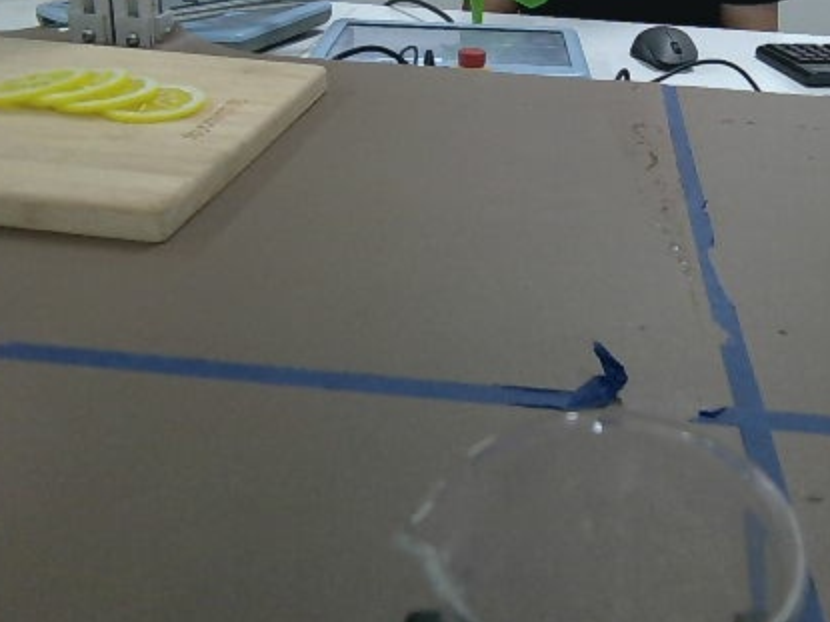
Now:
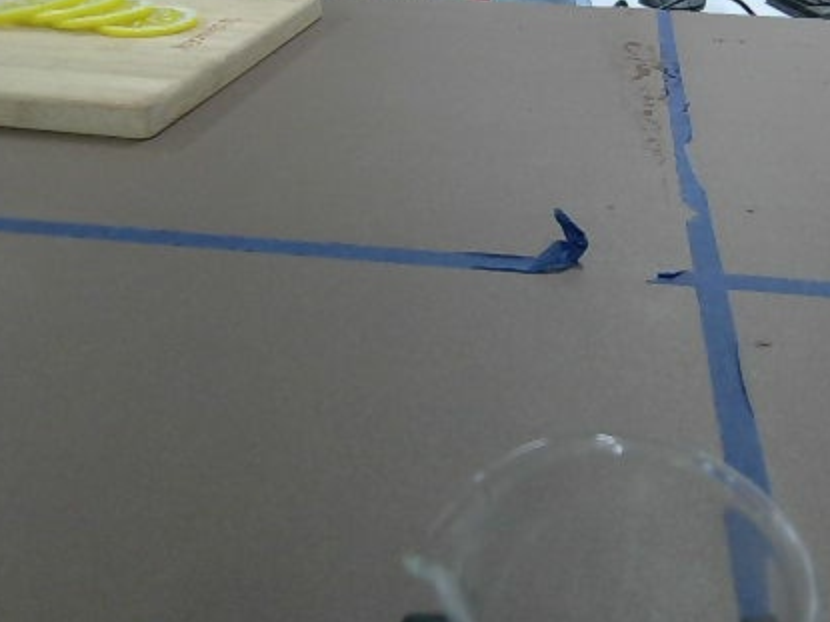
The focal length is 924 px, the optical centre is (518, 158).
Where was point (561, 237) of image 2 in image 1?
[599, 371]
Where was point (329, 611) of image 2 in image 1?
out of view
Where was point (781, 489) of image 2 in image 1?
out of view
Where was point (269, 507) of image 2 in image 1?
out of view
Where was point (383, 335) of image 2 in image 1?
[426, 490]
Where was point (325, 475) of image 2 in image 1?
out of view
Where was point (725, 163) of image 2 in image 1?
[750, 271]
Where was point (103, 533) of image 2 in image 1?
out of view
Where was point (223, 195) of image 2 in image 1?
[245, 312]
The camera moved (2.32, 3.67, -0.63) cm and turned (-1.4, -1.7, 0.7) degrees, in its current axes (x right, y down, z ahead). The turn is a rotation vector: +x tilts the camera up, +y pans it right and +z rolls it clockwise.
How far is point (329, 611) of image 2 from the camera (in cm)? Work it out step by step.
Match in image 1: out of view, so can't triangulate
Depth by eye ≈ 18.5 cm
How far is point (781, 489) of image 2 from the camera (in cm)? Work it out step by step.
Match in image 1: out of view, so can't triangulate
Depth by eye ≈ 22.3 cm
